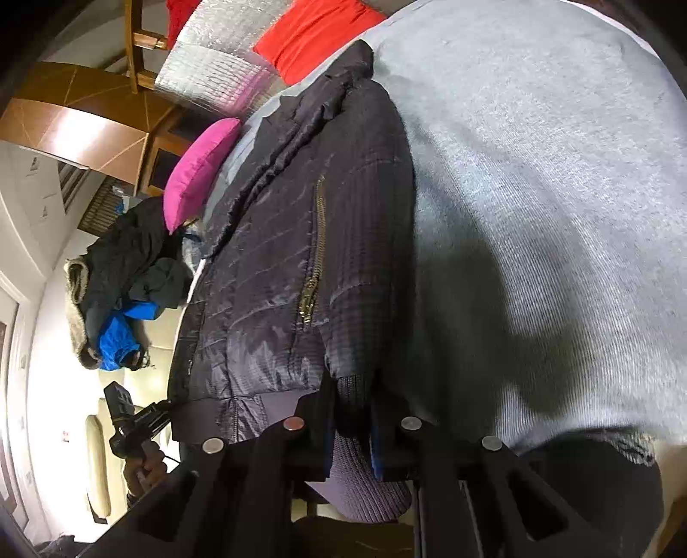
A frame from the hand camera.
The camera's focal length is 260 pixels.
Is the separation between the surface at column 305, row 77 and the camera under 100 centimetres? Yes.
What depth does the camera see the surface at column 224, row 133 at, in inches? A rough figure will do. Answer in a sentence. The surface at column 224, row 133 appears at a camera distance of 23 inches.
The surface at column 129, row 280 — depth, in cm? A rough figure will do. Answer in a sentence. Along the camera's viewing axis, the surface at column 129, row 280 is 65 centimetres out.
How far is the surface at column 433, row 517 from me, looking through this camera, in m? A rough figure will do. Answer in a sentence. The surface at column 433, row 517 sits 0.04 metres from the camera.
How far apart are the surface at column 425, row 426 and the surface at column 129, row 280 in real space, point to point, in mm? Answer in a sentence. A straight line from the surface at column 425, row 426 to the surface at column 129, row 280 would be 927 millimetres long.
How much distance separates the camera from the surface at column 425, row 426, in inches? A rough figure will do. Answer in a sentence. The camera sees the surface at column 425, row 426 at a depth of 3 inches.
